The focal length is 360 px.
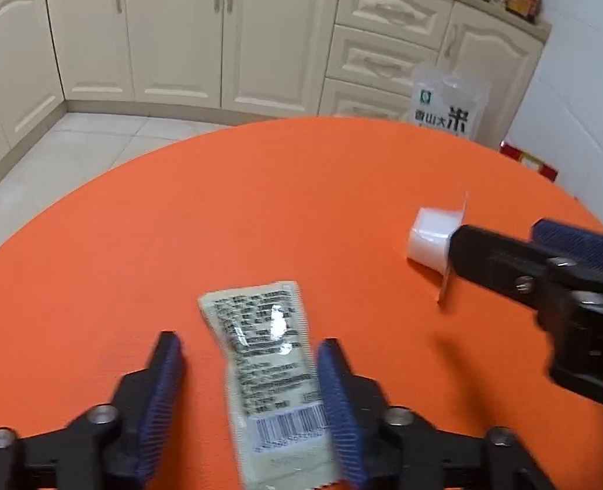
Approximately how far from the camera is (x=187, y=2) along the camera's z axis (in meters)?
1.231

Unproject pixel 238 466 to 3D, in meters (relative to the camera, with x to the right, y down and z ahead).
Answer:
(-0.023, 0.093, 0.135)

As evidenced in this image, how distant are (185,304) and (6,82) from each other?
157.0cm

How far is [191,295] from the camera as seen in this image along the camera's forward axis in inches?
7.34

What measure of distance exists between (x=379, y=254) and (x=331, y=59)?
4.479ft

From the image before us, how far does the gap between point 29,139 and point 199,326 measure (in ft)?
5.652

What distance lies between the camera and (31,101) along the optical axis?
1.259 meters

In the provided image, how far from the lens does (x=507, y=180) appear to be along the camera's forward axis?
32.1 centimetres

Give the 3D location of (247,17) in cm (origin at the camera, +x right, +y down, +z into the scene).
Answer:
(-18.5, -90.3, 127.8)

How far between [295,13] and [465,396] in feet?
4.754

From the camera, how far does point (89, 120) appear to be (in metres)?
1.549

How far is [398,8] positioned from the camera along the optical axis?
3.824 ft

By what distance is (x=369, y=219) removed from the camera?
246 millimetres

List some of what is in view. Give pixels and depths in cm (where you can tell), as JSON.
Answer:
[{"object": "flat sauce sachet", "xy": [276, 383]}, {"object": "round orange table", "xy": [142, 219], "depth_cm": 21.4}]

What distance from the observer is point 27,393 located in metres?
0.131

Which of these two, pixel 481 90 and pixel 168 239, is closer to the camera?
pixel 168 239

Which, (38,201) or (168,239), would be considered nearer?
(168,239)

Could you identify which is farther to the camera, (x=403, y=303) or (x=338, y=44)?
(x=338, y=44)
